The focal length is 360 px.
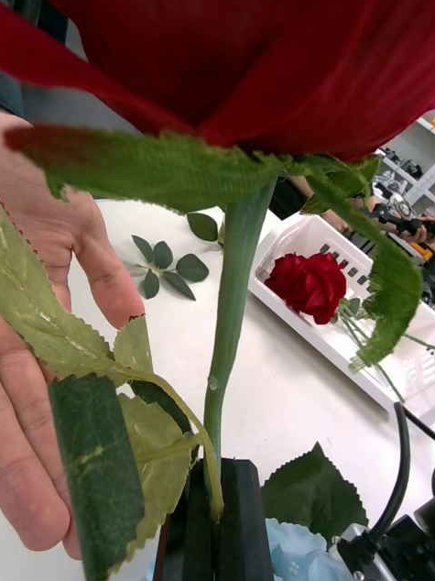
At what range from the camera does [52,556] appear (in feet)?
0.760

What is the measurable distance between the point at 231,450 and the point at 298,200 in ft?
3.566

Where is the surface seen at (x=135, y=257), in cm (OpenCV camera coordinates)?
(-11.6, -4.6, 50.6)

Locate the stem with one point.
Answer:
(232, 300)

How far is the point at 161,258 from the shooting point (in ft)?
1.718

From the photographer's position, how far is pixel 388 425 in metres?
0.548

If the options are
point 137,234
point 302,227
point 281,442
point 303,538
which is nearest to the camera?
point 303,538

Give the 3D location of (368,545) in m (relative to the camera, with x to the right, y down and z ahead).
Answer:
(0.081, 0.137, 0.191)

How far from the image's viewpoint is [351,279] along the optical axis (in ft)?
2.449

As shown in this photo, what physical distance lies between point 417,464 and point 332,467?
1.026 ft

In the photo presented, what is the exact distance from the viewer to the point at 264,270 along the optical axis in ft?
2.121

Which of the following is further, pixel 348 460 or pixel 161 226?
pixel 161 226

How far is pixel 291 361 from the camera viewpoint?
1.746ft

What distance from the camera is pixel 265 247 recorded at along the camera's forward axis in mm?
558

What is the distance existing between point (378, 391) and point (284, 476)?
30.5 centimetres

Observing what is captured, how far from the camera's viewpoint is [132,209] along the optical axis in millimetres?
593

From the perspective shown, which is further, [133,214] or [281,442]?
[133,214]

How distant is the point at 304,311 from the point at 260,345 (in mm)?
88
